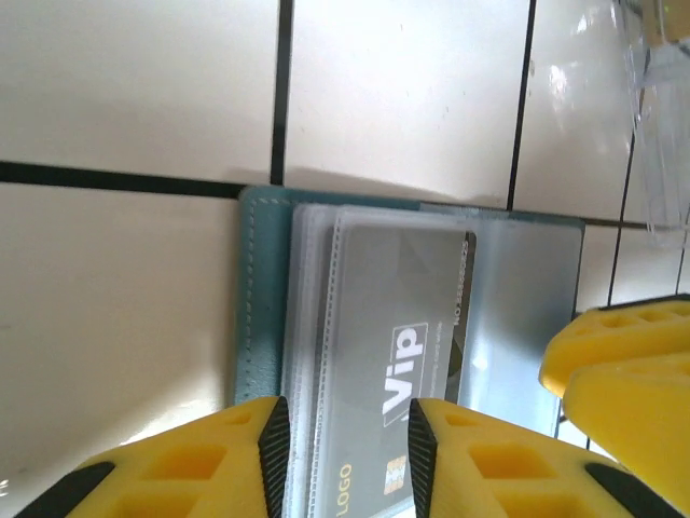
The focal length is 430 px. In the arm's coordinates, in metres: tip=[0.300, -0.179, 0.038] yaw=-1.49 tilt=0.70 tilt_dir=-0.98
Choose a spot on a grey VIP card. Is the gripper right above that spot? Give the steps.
Grey VIP card: pixel (399, 325)
Going straight down, the gripper lands at: (307, 389)
Gap right in the image ≈ 0.030 m
Gap up in the image ≈ 0.012 m
Image right, in the arm's axes = (cos(yaw), sin(yaw)) = (cos(-1.49), sin(-1.49)) = (0.081, -0.997)
Image up, in the arm's axes = (-sin(yaw), cos(yaw)) = (0.997, 0.081)
Move = gap right × image right + gap up × image up = 0.030 × (0.081, -0.997) + 0.012 × (0.997, 0.081) = (0.014, -0.029) m
Goal = tip + move = (0.300, -0.179) + (0.014, -0.029) = (0.314, -0.208) m
Length of the move = √(0.014² + (-0.029)²) = 0.032 m
Lined up (within 0.02 m)? 0.032 ≥ 0.02, so no
